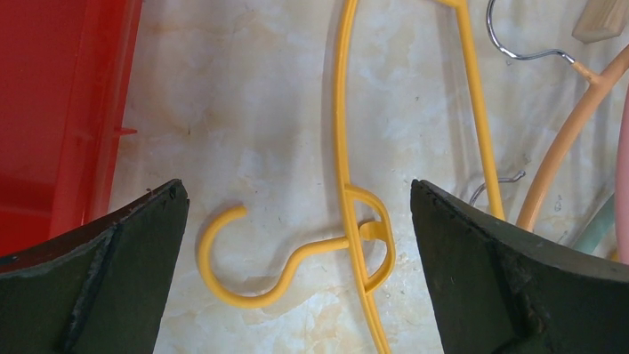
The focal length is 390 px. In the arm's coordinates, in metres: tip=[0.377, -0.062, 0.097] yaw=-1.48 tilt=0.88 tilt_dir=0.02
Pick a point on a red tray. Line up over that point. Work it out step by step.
Red tray: pixel (26, 28)
Going straight down, the gripper lands at: (287, 174)
Gap right in the picture ≈ -0.143 m
Gap up in the picture ≈ 0.081 m
Picture right, in the arm's axes = (cos(yaw), sin(yaw)) = (cos(-1.48), sin(-1.48)) = (0.091, -0.996)
Picture up, in the arm's axes = (-sin(yaw), cos(yaw)) = (0.996, 0.091)
Move = gap right * picture right + gap up * picture up = -0.143 * (0.091, -0.996) + 0.081 * (0.996, 0.091) = (0.068, 0.150) m
Target = tip + move = (0.377, -0.062) + (0.068, 0.150) = (0.445, 0.088) m
Distance to move = sqrt(0.068^2 + 0.150^2) = 0.165 m
Lined up before moving (within 0.02 m)? 0.165 >= 0.02, so no
